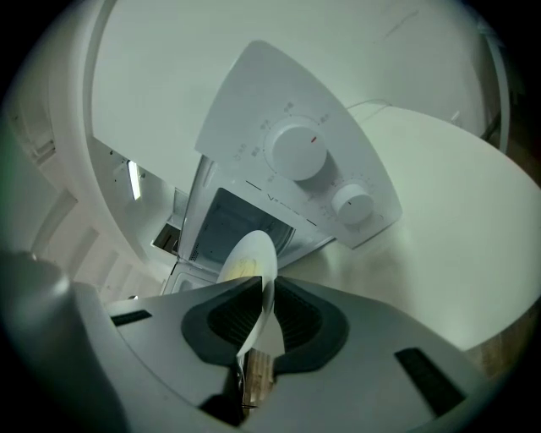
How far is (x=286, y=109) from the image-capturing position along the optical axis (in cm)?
7.1

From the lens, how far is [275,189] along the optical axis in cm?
11.8

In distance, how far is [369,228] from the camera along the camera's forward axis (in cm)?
15.2

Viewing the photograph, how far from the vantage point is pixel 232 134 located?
0.08 m

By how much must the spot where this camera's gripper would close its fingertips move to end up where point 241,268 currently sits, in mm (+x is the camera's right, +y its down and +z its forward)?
(-28, 10, 40)

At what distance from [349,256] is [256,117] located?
9.60 inches

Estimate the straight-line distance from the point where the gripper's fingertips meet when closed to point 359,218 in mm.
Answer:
117

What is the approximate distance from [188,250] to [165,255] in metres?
4.34

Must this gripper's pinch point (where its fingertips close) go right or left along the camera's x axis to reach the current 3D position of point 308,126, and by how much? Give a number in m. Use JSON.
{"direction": "right", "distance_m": 0.034}

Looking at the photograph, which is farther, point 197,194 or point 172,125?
point 172,125

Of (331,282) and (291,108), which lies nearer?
(291,108)

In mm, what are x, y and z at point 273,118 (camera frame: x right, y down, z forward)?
(2, -67, 76)

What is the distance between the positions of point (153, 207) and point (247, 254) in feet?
15.06

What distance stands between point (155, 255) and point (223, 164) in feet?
15.25

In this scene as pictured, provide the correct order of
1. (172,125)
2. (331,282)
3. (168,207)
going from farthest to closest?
(168,207) > (172,125) > (331,282)

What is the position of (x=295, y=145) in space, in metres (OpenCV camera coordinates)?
(0.017, -0.050, 0.082)

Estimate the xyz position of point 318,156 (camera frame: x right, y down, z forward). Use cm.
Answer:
(3.5, -4.4, 8.5)

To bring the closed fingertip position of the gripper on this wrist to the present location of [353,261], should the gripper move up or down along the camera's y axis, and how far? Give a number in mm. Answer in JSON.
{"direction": "down", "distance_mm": 26}

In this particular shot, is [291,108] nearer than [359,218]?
Yes

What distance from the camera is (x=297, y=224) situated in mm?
201

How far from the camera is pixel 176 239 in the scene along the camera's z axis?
366.3 cm

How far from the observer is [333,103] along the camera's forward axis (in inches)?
2.60

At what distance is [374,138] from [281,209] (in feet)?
1.01

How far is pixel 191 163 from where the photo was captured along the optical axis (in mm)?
546

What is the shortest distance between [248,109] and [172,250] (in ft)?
15.53

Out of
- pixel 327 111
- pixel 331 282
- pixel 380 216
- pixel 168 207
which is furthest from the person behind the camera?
pixel 168 207

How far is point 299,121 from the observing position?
76mm
